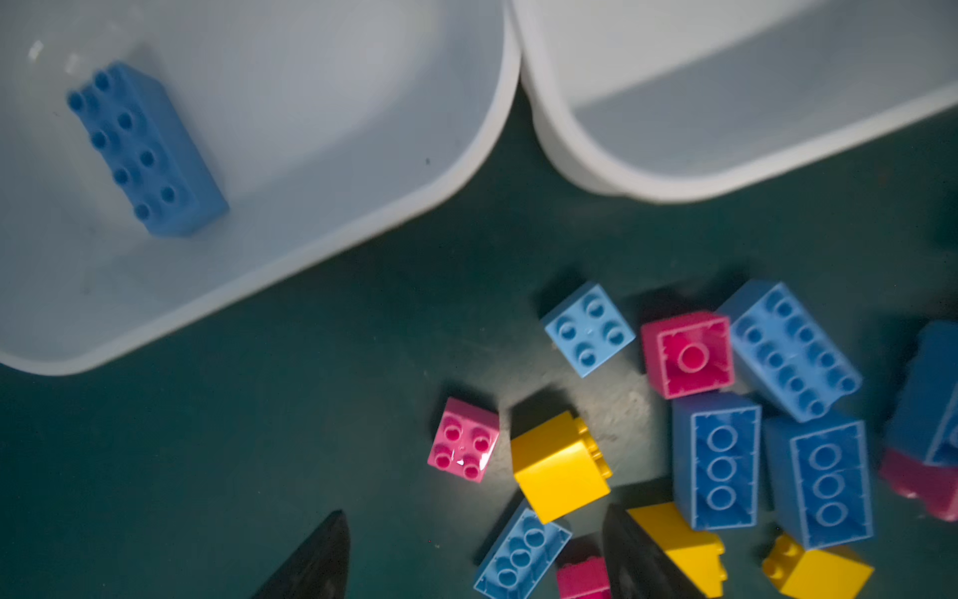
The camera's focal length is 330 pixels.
[request] If this image were split down the middle into two tiles, which tile would hold the pink lego at (686, 344), left or right?
[reply] Right.
[request] If you trim the photo inward from its left edge, which gets cut off first, the chunky yellow plastic brick at (830, 572) or the small pink brick at (584, 579)?
[reply] The small pink brick.
[request] To start with the rightmost of the two items in the image, which should the arm pick up, the small pink brick at (584, 579) or the chunky yellow plastic brick at (830, 572)?
[reply] The chunky yellow plastic brick.
[request] Which way should the pink lego at (686, 344) slide to get closer to the centre of the photo, left or right?
[reply] Left.
